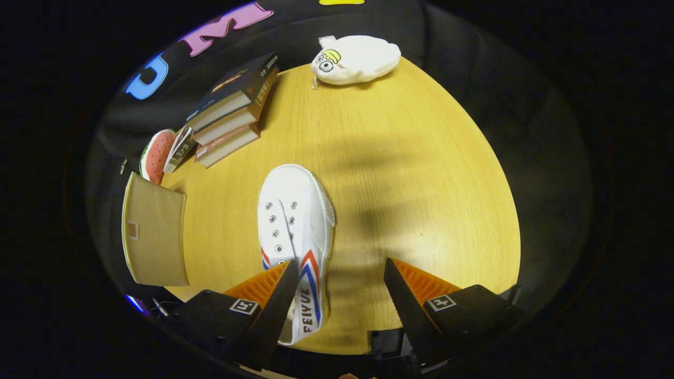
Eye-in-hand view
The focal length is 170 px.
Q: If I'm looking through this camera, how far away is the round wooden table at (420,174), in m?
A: Around 0.210 metres
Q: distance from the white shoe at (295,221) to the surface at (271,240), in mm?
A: Around 35 millimetres
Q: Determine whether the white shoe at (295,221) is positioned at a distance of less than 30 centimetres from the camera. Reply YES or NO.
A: YES
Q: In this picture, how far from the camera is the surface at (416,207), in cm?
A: Around 19.8 centimetres
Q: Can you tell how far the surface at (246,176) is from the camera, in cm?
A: Around 27.3 centimetres
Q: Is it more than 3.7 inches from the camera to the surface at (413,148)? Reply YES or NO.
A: YES
